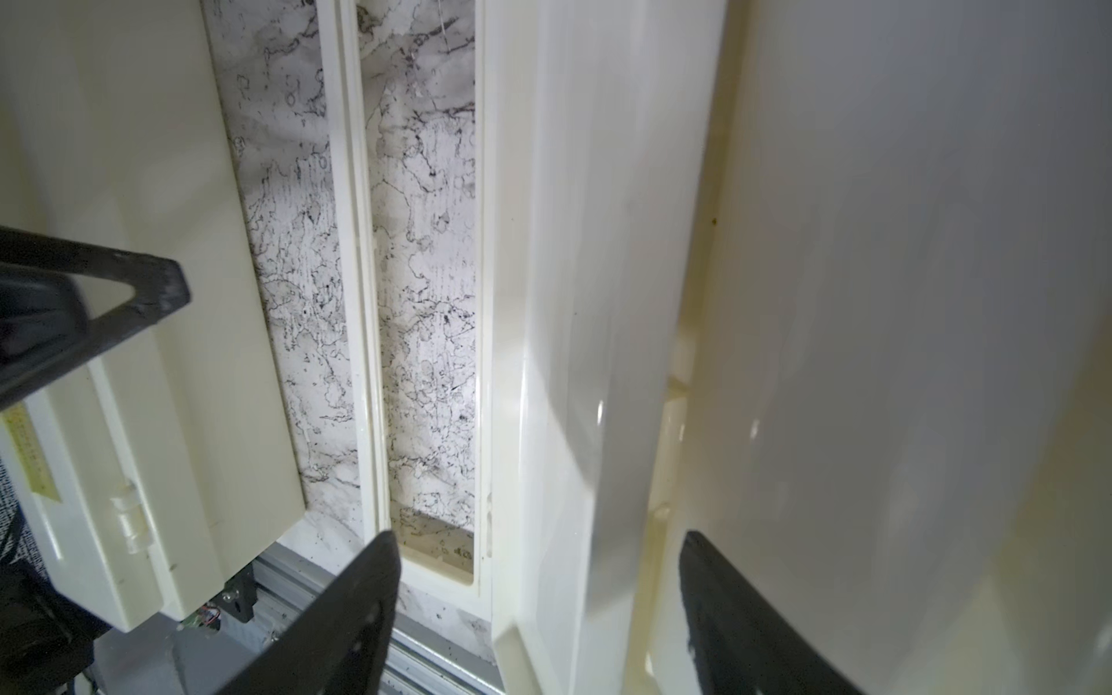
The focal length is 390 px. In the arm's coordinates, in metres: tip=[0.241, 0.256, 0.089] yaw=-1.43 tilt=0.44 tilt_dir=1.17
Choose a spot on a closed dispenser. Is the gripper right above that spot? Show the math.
Closed dispenser: pixel (156, 392)
Spot straight below the gripper: (615, 424)
Gap right in the picture ≈ -0.207 m
Gap up in the picture ≈ 0.004 m
Picture right, in the arm's axes = (cos(yaw), sin(yaw)) = (cos(-1.43), sin(-1.43)) = (0.140, -0.990)
Picture up, in the arm's axes = (-sin(yaw), cos(yaw)) = (0.990, 0.140)
Move = gap right × picture right + gap up × picture up = -0.207 × (0.140, -0.990) + 0.004 × (0.990, 0.140) = (-0.025, 0.205) m
Goal = tip + move = (0.241, 0.256) + (-0.025, 0.205) = (0.216, 0.461) m
Length of the move = √((-0.025)² + 0.205²) = 0.207 m
Lined up (within 0.02 m)? 0.207 ≥ 0.02, so no
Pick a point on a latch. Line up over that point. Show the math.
Latch: pixel (125, 521)
Spot straight below the gripper: (615, 424)
Gap right in the picture ≈ -0.215 m
Gap up in the picture ≈ -0.051 m
Picture right, in the arm's axes = (cos(yaw), sin(yaw)) = (cos(-1.43), sin(-1.43)) = (0.140, -0.990)
Picture up, in the arm's axes = (-sin(yaw), cos(yaw)) = (0.990, 0.140)
Move = gap right × picture right + gap up × picture up = -0.215 × (0.140, -0.990) + (-0.051) × (0.990, 0.140) = (-0.081, 0.206) m
Goal = tip + move = (0.241, 0.256) + (-0.081, 0.206) = (0.160, 0.462) m
Length of the move = √((-0.081)² + 0.206²) = 0.221 m
Lined up to begin with (within 0.02 m)? 0.221 ≥ 0.02, so no
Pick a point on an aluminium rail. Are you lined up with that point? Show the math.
Aluminium rail: pixel (289, 571)
Spot straight below the gripper: (615, 424)
Gap right in the picture ≈ -0.240 m
Gap up in the picture ≈ -0.157 m
Picture right, in the arm's axes = (cos(yaw), sin(yaw)) = (cos(-1.43), sin(-1.43)) = (0.140, -0.990)
Picture up, in the arm's axes = (-sin(yaw), cos(yaw)) = (0.990, 0.140)
Move = gap right × picture right + gap up × picture up = -0.240 × (0.140, -0.990) + (-0.157) × (0.990, 0.140) = (-0.189, 0.216) m
Goal = tip + move = (0.241, 0.256) + (-0.189, 0.216) = (0.052, 0.472) m
Length of the move = √((-0.189)² + 0.216²) = 0.287 m
Lined up (within 0.02 m)? 0.287 ≥ 0.02, so no
